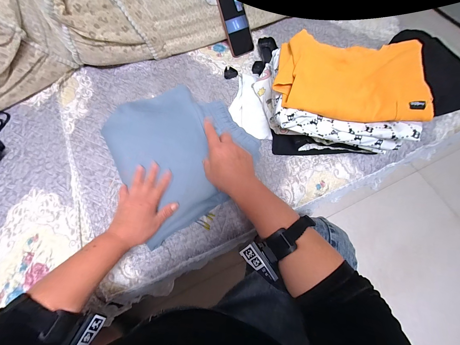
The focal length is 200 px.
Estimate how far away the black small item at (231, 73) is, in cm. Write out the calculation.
Endpoints: (223, 73), (238, 73)
Real size ≈ 4.2 cm
Size in pixels = 238 − 223 = 15 px
Distance = focal length × real size / size in pixels = 200 × 4.2 / 15 = 56.0 cm
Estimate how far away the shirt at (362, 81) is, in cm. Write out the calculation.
Endpoints: (272, 84), (433, 98)
Real size ≈ 32.3 cm
Size in pixels = √((433 − 272)² + (98 − 84)²) = 162 px
Distance = focal length × real size / size in pixels = 200 × 32.3 / 162 = 39.9 cm
